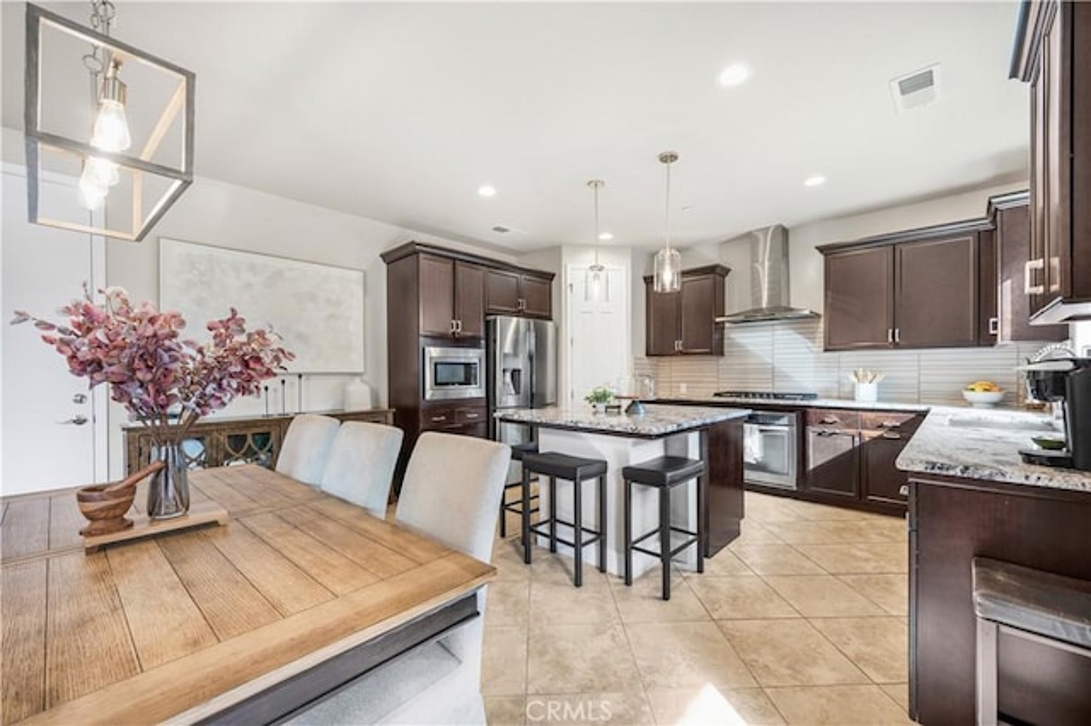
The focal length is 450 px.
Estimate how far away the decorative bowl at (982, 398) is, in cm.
354.3
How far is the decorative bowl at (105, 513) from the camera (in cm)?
126.0
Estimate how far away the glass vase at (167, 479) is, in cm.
138.7
